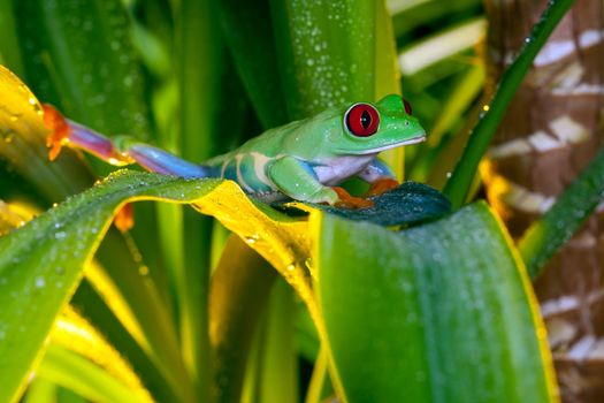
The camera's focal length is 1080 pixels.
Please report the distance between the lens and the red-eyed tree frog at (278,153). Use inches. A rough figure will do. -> 9 in.
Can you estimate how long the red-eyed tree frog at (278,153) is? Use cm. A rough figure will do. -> It measures roughly 8 cm.
